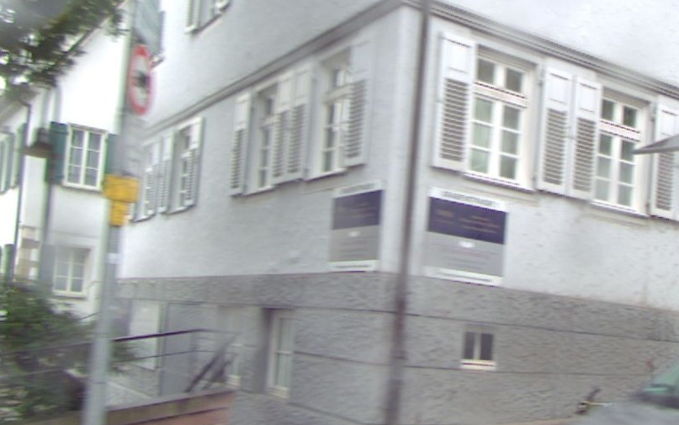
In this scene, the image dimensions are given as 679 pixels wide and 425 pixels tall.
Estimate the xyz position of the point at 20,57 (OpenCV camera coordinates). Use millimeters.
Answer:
(-3571, -1655, 9804)

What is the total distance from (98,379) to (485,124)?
4793 millimetres

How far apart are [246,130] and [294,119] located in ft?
5.26

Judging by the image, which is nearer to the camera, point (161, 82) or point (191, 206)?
point (191, 206)

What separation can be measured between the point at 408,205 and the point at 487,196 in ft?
3.52

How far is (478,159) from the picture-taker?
9.42 metres

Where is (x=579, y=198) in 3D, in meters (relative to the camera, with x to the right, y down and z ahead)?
(2.86, -0.17, 9.68)

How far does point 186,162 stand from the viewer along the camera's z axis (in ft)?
44.8

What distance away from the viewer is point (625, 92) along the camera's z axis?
405 inches

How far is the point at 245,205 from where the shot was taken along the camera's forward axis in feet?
37.6

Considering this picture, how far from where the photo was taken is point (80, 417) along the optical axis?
23.4 feet

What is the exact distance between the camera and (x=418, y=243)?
848 cm

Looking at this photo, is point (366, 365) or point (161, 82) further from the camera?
point (161, 82)

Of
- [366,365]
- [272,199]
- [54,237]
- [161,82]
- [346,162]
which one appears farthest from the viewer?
[54,237]

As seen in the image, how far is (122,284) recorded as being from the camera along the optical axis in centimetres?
1624

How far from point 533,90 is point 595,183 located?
162 cm

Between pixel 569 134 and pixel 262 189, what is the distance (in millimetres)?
4020

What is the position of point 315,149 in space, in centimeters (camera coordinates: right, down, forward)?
(-27, -72, 1003)

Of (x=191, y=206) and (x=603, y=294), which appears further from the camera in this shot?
(x=191, y=206)

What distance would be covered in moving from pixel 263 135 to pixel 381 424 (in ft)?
15.8

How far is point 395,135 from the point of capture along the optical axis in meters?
8.41

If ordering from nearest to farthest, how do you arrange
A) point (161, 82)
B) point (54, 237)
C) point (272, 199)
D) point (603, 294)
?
point (603, 294) < point (272, 199) < point (161, 82) < point (54, 237)

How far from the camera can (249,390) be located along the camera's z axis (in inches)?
414
